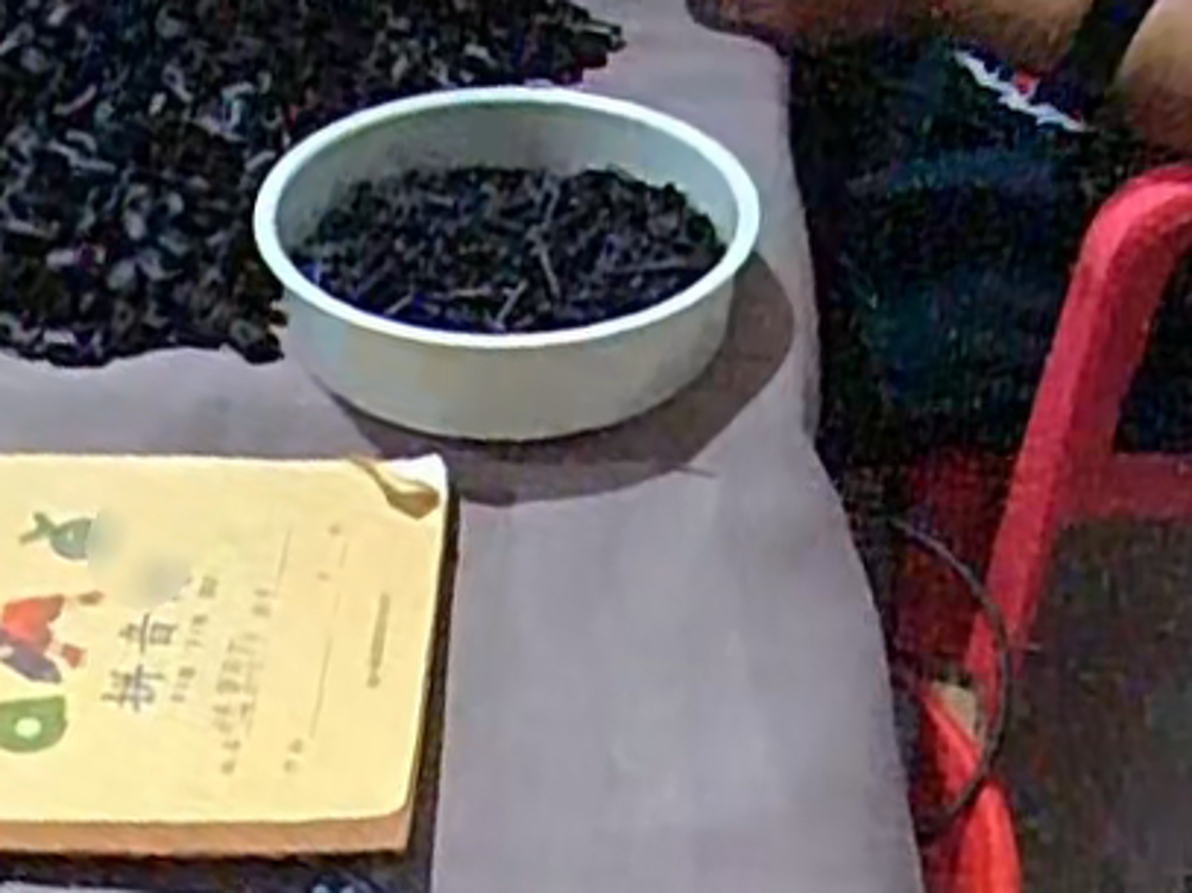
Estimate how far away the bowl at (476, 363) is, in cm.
59.7
